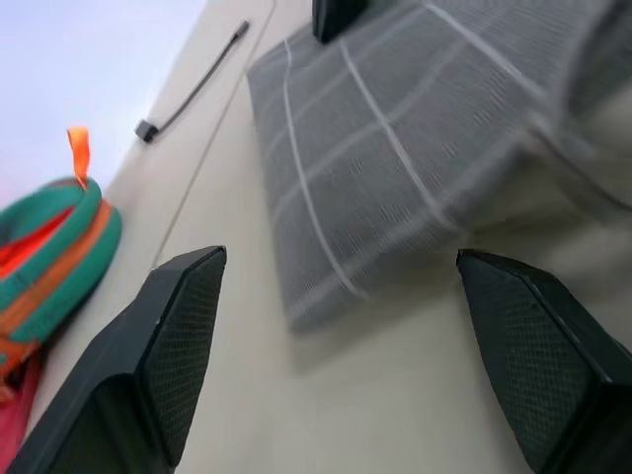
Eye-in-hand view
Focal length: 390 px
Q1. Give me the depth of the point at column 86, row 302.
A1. About 13.9 in.

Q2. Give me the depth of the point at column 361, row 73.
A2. About 5.6 in.

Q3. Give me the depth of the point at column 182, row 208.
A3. About 11.9 in.

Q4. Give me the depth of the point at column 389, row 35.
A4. About 5.4 in.

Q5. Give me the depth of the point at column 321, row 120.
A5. About 5.9 in.

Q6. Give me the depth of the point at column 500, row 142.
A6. About 3.1 in.

